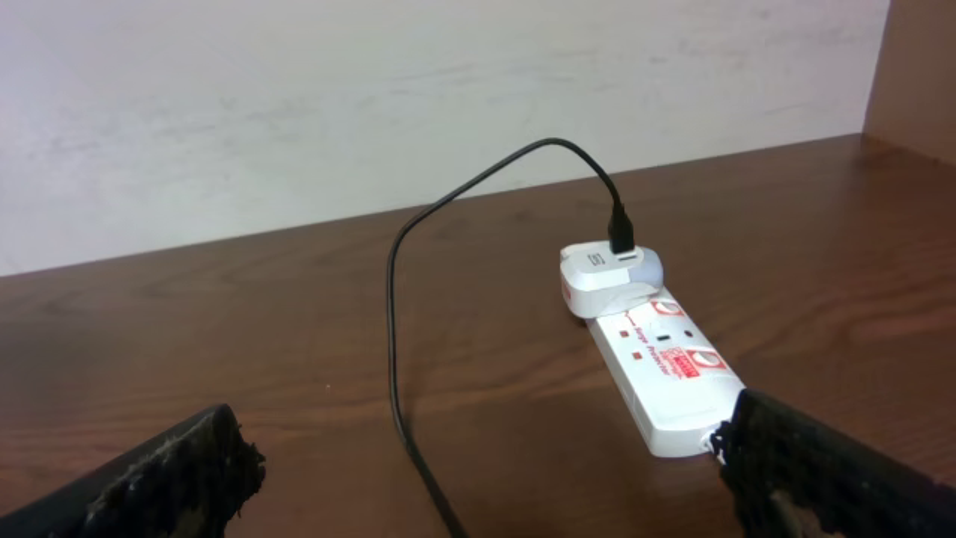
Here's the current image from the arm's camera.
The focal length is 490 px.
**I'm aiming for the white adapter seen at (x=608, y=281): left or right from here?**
right

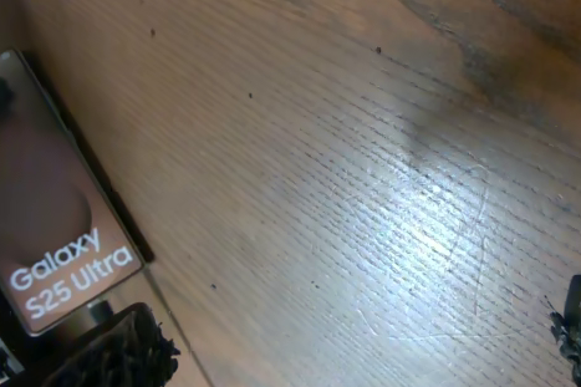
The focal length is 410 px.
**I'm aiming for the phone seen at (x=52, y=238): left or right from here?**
left

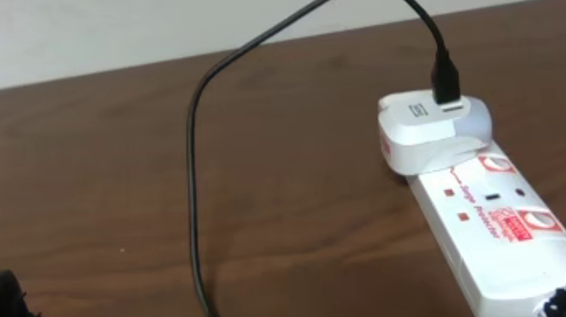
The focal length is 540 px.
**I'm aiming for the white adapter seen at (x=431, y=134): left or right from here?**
right

